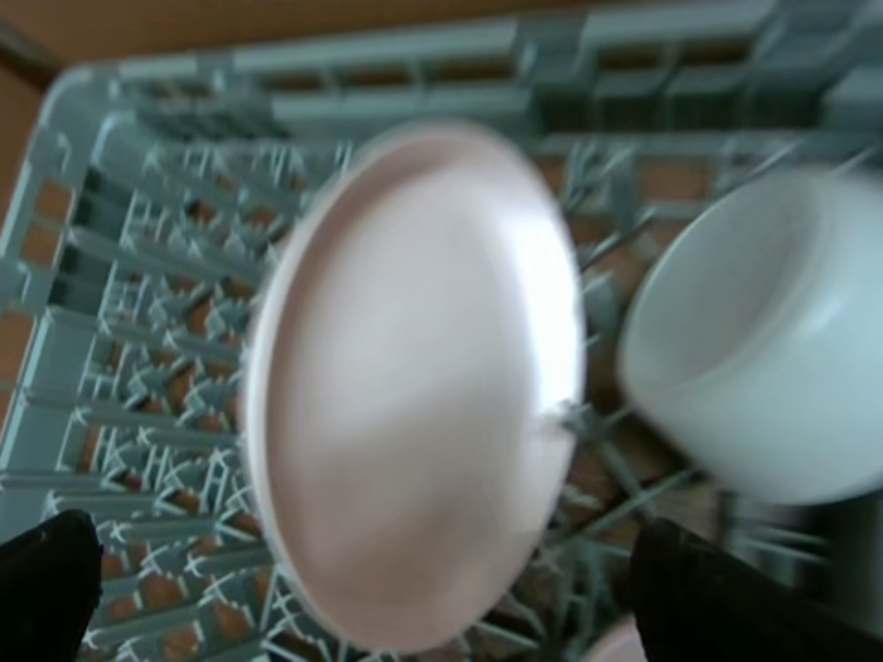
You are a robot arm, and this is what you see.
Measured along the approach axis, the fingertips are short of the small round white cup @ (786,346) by 0.09 metres.
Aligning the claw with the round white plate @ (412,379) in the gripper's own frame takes 0.02 metres right and 0.05 metres down.
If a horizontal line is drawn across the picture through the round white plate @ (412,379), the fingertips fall below it.
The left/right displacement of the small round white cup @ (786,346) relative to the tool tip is 0.13 metres right.
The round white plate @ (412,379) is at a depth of 0.24 metres.
